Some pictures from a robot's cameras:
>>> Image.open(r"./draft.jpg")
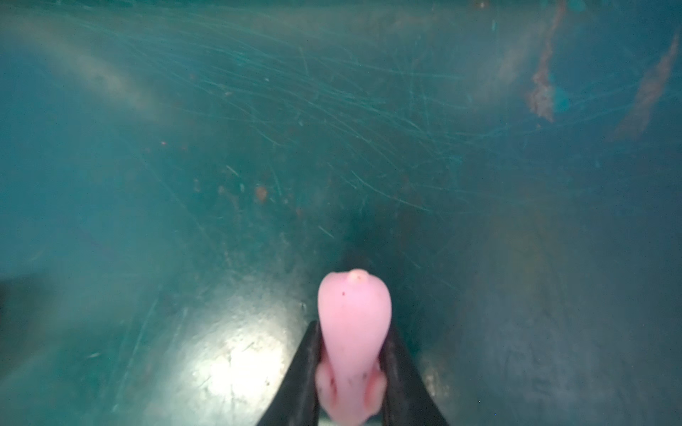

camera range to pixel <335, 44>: 11.9 cm
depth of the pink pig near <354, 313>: 7.9 cm
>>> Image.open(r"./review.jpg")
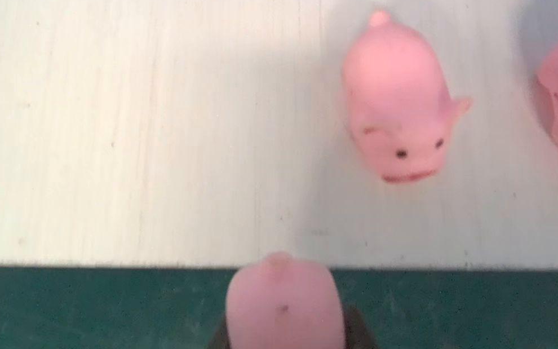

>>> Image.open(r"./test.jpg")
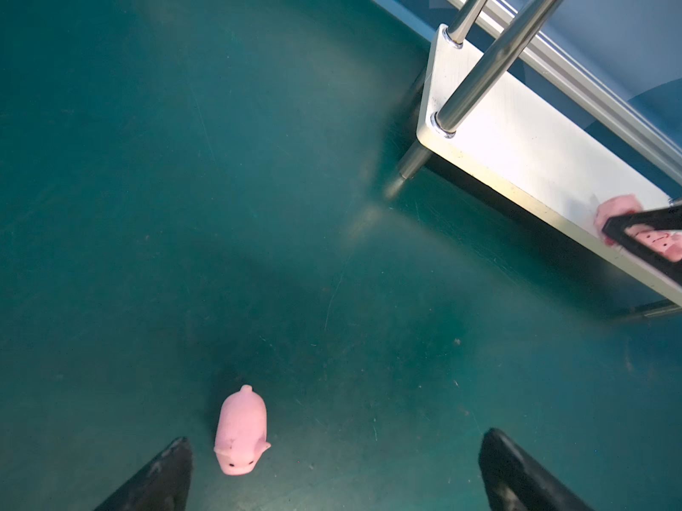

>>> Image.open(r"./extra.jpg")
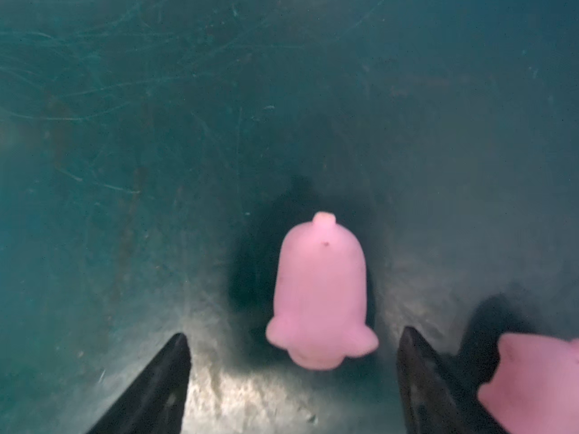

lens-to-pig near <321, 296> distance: 9.5 cm
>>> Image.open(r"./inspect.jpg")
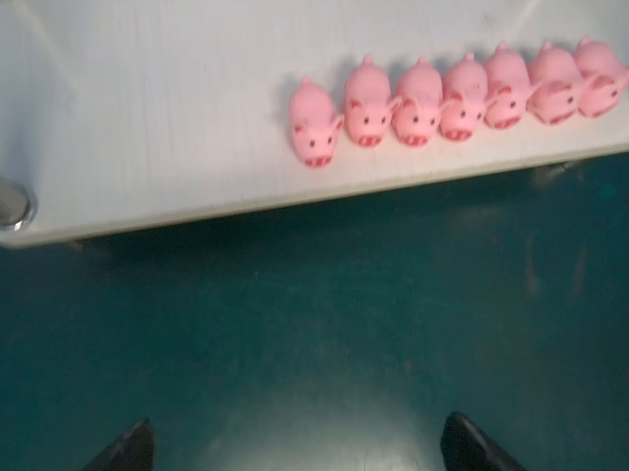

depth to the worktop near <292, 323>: 24.7 cm
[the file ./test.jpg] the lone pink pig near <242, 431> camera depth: 16.5 cm
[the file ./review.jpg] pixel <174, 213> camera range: 13.4 cm
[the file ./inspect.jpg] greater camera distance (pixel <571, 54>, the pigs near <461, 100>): Pixel <571, 54>
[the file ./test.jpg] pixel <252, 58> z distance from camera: 31.6 cm
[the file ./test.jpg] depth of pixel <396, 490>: 20.9 cm
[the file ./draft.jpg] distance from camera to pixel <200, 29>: 12.2 cm
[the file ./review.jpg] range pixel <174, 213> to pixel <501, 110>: 11.8 cm
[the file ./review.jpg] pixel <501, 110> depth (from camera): 13.0 cm
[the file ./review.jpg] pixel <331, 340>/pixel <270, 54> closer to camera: Pixel <331, 340>
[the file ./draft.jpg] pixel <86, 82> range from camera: 12.1 cm
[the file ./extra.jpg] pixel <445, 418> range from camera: 7.1 cm
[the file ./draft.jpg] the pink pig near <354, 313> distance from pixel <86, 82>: 16.7 cm
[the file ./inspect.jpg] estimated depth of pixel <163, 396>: 22.3 cm
